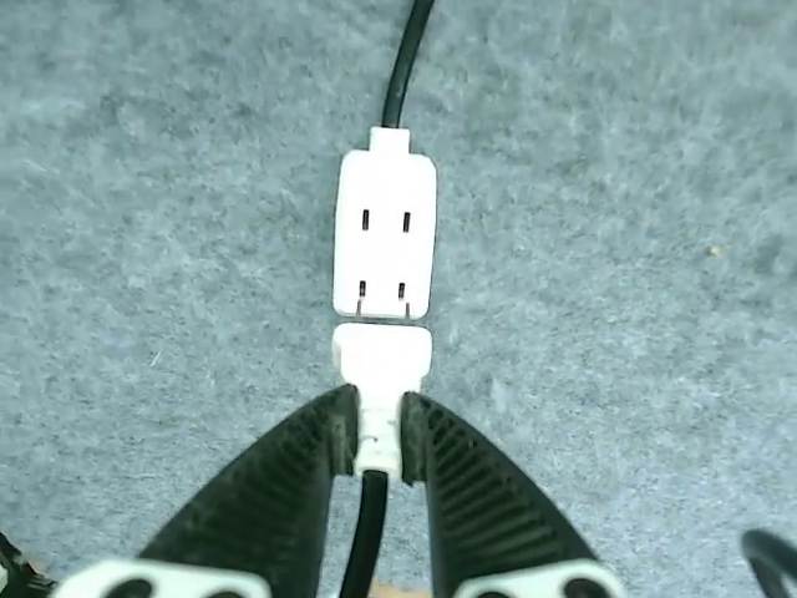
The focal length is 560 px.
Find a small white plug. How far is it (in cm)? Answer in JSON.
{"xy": [361, 348], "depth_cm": 13.1}
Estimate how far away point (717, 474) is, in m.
0.22
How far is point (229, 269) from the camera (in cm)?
19.1
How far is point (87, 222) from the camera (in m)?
0.18
